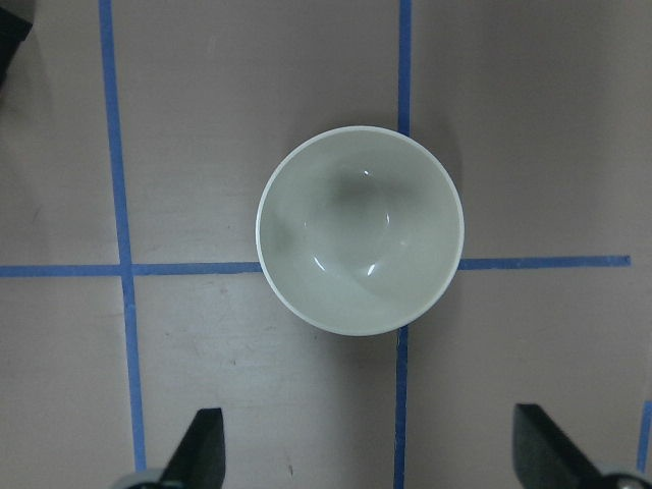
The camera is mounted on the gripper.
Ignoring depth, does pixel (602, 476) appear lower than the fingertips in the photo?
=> yes
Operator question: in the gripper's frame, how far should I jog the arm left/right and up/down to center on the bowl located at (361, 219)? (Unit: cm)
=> 1.4 cm right, 5.2 cm up
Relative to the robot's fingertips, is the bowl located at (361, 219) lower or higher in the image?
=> higher
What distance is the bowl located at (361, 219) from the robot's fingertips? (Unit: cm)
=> 26.4 cm
